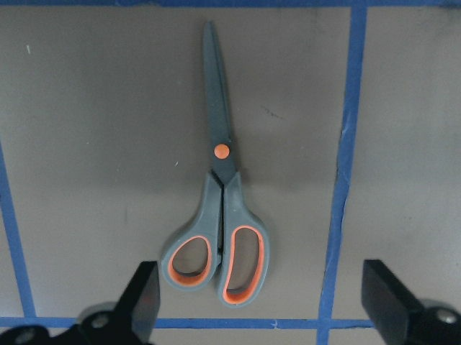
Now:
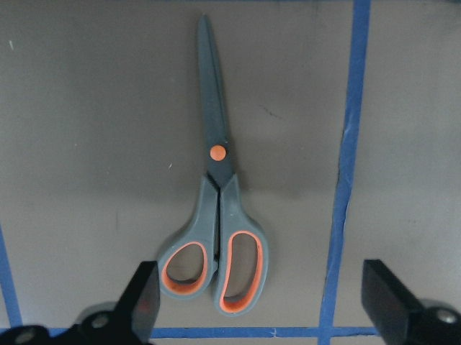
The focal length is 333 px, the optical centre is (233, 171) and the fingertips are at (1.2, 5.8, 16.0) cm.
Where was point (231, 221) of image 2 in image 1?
[234, 216]
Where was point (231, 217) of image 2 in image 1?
[234, 212]
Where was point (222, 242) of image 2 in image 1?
[226, 236]
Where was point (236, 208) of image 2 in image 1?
[239, 203]
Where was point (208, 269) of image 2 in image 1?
[212, 262]
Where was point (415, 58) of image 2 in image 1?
[411, 61]
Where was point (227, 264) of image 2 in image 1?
[230, 257]
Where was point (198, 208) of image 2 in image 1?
[203, 203]
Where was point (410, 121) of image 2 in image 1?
[406, 122]
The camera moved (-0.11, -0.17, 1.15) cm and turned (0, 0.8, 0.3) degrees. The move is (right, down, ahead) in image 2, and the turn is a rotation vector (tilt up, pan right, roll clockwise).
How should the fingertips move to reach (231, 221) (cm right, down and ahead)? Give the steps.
Same point in image 1: (234, 216)
Lens distortion: small
Corrected for the turn = (234, 216) rotated by (0, -0.8, -0.3) degrees = (230, 216)
Shift in y = 216 - 221 = -5 px, too small to triangulate
Depth ~ 21.8 cm
Right of the camera = (x - centre x) * depth / focal length = (231 - 233) * 21.8 / 333 = -0.1 cm
Down from the camera = (y - centre y) * depth / focal length = (221 - 171) * 21.8 / 333 = 3.3 cm
From the fingertips = (right, down, depth) - fingertips = (-0.1, 3.3, 21.8) - (1.2, 5.8, 16.0) = (-1.3, -2.5, 5.8) cm
Would the fingertips close on that exact spot? no
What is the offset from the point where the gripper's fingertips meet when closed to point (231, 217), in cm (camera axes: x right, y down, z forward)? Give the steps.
Same point in image 1: (234, 212)
Lens distortion: small
Corrected for the turn = (234, 212) rotated by (0, -0.8, -0.3) degrees = (230, 212)
Shift in y = 212 - 217 = -5 px, too small to triangulate
Depth ~ 21.7 cm
Right of the camera = (x - centre x) * depth / focal length = (231 - 233) * 21.7 / 333 = -0.1 cm
Down from the camera = (y - centre y) * depth / focal length = (217 - 171) * 21.7 / 333 = 3.0 cm
From the fingertips = (right, down, depth) - fingertips = (-0.1, 3.0, 21.7) - (1.2, 5.8, 16.0) = (-1.3, -2.8, 5.7) cm
Would the fingertips close on that exact spot? no
